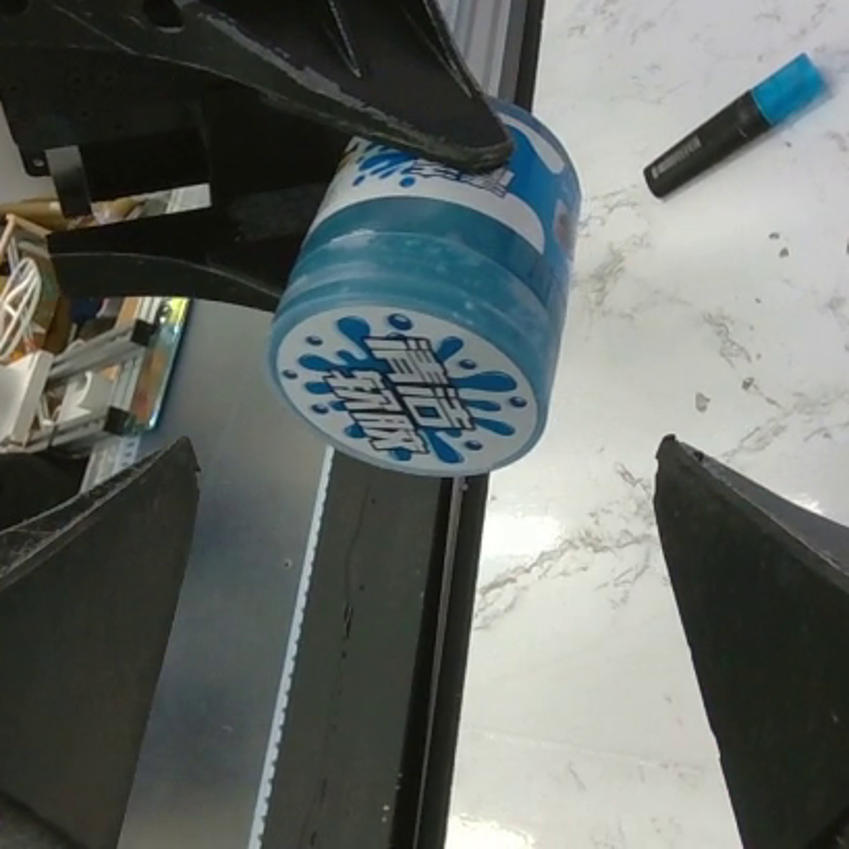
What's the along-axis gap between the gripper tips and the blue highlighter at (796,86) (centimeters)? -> ~30.0 cm
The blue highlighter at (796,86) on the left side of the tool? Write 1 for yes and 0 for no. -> 0
